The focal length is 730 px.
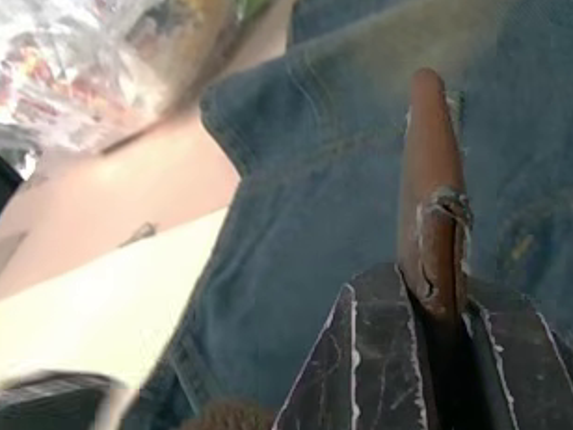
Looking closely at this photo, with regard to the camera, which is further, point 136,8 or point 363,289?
point 136,8

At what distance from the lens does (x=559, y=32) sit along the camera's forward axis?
10.42 inches

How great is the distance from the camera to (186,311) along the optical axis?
37.2 cm

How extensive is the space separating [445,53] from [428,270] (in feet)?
0.847

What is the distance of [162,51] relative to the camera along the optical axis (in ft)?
1.545

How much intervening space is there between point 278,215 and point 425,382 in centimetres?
29.1

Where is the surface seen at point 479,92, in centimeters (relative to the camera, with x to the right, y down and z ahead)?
(7.8, -4.9, 28.6)

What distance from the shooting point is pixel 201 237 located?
0.426 meters

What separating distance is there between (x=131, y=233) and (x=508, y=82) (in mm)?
307

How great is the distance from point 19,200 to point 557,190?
667 millimetres

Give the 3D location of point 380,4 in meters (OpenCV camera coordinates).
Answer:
(0.054, -0.119, 0.408)

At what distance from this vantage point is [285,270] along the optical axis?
12.90 inches

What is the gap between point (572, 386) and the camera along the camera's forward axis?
6.7 cm

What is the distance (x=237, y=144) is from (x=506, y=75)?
17.5 cm

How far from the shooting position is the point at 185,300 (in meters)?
0.392

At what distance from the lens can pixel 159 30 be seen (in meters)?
0.460

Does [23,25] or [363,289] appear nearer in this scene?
[363,289]

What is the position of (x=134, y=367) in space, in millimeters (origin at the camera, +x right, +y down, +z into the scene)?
(-76, 78, 385)

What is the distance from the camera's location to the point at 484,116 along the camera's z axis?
277mm

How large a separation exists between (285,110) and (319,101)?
0.027m
